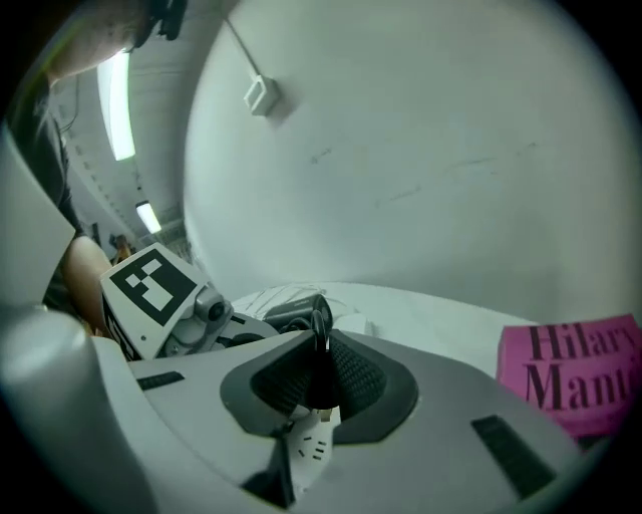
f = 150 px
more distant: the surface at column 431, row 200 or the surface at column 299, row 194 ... surface at column 299, row 194
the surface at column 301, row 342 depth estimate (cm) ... 9
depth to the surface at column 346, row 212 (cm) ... 33
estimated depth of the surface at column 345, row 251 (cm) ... 38
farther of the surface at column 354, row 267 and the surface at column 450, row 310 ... surface at column 354, row 267
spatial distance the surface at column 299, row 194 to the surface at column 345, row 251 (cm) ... 19
